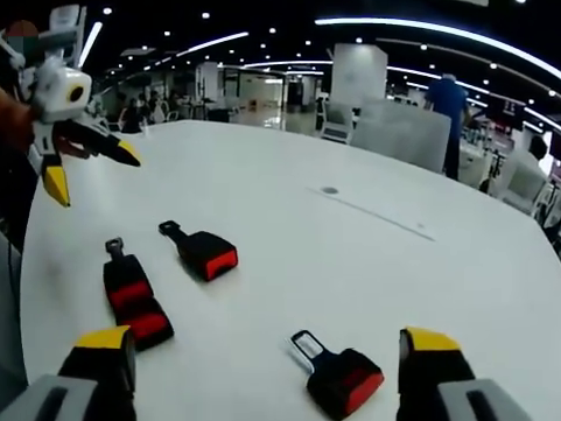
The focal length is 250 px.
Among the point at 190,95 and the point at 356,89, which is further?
the point at 190,95

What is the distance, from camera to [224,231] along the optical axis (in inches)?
14.21

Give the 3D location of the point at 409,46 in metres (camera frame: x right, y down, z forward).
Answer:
(2.800, -3.465, 3.808)

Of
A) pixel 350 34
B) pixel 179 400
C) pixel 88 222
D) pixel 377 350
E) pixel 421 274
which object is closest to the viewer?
pixel 179 400

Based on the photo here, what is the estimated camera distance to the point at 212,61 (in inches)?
214.37

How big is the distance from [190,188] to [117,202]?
6.34 inches

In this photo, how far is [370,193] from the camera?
55.6 centimetres

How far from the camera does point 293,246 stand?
34.0cm

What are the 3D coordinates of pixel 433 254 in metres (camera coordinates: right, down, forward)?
(0.254, 0.068, 0.347)

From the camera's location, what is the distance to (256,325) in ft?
0.71

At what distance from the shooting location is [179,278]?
0.26 metres

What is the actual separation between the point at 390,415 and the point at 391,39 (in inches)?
221.97

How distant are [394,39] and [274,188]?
17.319 feet

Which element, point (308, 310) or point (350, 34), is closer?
point (308, 310)

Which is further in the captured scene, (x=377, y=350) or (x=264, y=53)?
(x=264, y=53)

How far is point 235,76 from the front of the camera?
5.61 m

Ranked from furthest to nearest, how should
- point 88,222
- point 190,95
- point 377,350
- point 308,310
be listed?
1. point 190,95
2. point 88,222
3. point 308,310
4. point 377,350

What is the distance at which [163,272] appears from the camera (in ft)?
0.88

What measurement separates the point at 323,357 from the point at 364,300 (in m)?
0.11

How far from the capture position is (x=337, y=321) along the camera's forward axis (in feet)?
0.75

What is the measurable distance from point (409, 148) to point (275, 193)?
738 millimetres

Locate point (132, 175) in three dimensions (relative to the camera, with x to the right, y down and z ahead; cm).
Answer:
(-38.3, -9.7, 55.7)

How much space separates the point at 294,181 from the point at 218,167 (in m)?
0.21
